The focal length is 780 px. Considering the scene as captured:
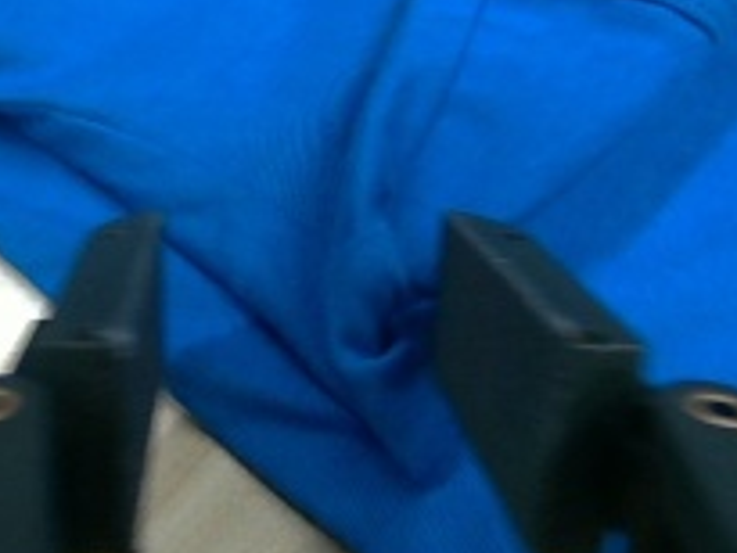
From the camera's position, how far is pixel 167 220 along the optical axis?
107 mm

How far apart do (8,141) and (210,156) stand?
34mm

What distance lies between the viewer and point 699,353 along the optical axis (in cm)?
11.1

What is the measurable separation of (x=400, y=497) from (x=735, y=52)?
0.319 ft

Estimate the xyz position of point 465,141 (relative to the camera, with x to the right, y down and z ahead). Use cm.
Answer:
(1.4, -2.0, 11.9)

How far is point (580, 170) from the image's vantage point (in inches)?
4.71

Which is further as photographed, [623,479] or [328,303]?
[328,303]

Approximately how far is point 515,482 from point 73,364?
44 mm

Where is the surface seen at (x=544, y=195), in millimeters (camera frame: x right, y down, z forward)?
(24, -12, 116)

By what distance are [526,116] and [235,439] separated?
6.4 centimetres

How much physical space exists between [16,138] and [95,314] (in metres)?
0.06

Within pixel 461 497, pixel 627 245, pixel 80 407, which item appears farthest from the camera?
pixel 627 245

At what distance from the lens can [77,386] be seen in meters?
0.07

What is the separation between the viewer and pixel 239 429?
4.12 inches

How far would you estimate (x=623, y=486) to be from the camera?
0.252ft

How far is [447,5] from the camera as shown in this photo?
133mm

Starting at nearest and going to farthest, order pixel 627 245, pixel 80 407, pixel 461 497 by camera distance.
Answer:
1. pixel 80 407
2. pixel 461 497
3. pixel 627 245

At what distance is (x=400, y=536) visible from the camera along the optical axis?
9.6 cm

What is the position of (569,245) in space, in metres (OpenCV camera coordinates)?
(0.027, -0.005, 0.115)

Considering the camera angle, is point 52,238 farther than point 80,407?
Yes

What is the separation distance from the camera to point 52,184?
11.1 centimetres

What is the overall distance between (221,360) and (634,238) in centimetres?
6.2

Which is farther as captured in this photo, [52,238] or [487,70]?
[487,70]
